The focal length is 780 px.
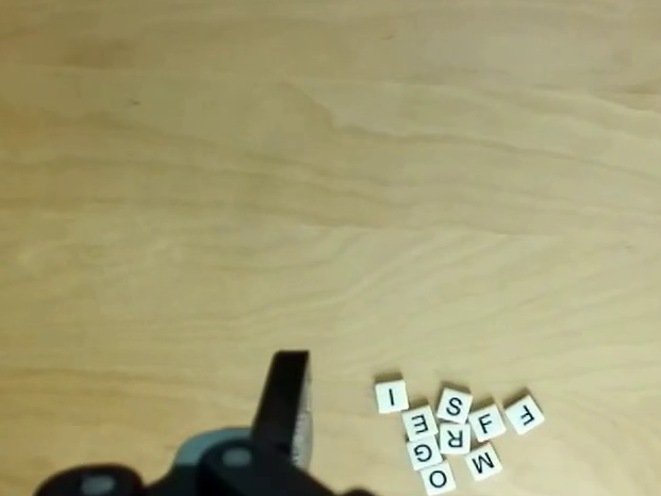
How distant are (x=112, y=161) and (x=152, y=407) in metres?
0.154

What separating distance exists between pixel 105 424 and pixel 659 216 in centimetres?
36.5

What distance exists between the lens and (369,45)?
18.13 inches

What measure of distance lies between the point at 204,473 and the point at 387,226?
0.365 m

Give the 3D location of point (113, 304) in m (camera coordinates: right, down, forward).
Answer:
(-0.133, 0.036, 0.490)

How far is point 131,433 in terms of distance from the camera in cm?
49.8

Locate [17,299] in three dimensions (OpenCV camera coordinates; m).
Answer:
(-0.193, 0.032, 0.494)

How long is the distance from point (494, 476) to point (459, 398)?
57mm

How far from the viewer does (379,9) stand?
1.502 ft

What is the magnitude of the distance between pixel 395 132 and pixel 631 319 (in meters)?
0.184

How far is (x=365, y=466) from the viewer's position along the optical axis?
48.8cm

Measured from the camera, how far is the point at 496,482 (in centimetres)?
48.3

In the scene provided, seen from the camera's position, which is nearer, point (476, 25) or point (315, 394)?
point (476, 25)

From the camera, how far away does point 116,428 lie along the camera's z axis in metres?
0.498

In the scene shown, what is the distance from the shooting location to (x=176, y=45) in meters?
0.470

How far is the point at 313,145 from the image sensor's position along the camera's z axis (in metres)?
0.469

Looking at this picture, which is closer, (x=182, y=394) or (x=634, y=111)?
(x=634, y=111)

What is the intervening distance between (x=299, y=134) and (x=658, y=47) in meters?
0.214

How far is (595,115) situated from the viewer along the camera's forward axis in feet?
1.490

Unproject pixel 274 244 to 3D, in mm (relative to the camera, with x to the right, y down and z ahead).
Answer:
(-34, -2, 478)
